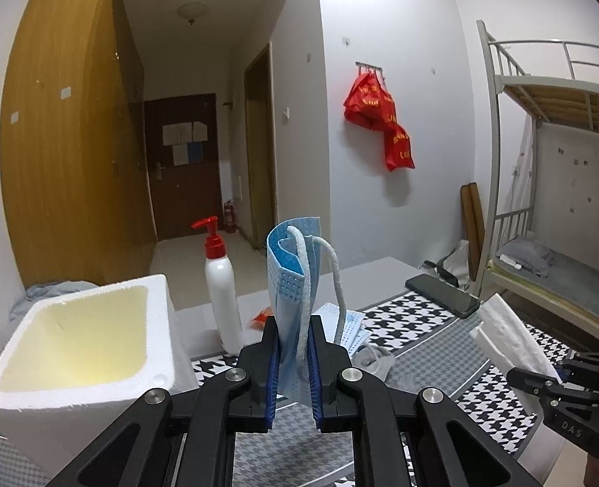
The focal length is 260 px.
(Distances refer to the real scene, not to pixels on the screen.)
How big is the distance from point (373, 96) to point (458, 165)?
1.132m

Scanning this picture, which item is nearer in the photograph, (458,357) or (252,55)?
(458,357)

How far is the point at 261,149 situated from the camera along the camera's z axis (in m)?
2.692

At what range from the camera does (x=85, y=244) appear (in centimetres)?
102.2

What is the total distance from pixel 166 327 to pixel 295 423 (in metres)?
0.186

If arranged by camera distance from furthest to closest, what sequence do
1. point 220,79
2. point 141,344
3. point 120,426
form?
point 220,79
point 141,344
point 120,426

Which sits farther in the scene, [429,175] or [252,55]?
[252,55]

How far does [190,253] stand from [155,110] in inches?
83.30

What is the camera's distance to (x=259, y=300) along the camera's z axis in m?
0.516

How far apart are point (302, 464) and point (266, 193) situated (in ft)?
9.166

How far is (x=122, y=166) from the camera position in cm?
180.2

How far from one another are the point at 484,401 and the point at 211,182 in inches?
151.95

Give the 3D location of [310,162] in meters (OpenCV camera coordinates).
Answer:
(0.067, -0.492, 1.562)

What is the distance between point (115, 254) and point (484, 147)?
9.980 feet

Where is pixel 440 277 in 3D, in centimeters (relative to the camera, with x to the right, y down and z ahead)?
(96.5, 21.9, 161.3)

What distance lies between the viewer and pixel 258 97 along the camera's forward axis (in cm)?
247.3

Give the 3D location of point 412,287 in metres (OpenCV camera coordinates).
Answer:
(0.240, 0.092, 0.520)

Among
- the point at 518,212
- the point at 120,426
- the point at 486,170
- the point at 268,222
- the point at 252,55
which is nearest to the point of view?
the point at 120,426

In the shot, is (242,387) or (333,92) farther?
(333,92)

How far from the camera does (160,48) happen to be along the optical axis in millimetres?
2256

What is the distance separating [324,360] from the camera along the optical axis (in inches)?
3.34

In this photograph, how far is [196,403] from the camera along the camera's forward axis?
0.061 metres

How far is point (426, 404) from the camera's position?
0.193ft
